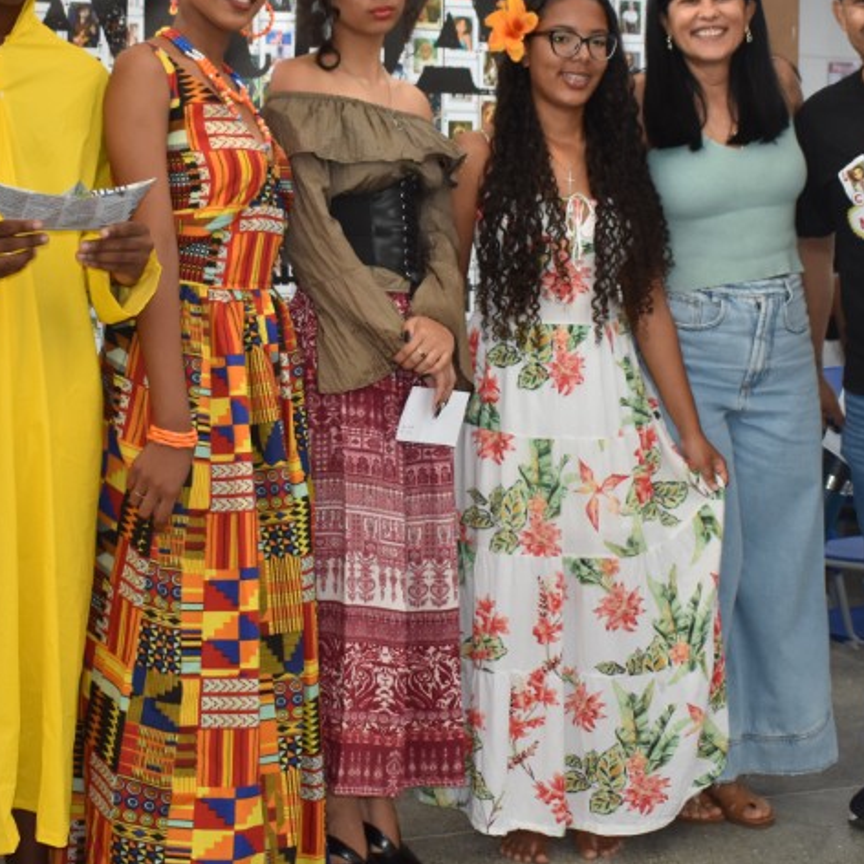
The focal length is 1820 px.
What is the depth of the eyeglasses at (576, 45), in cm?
328.0
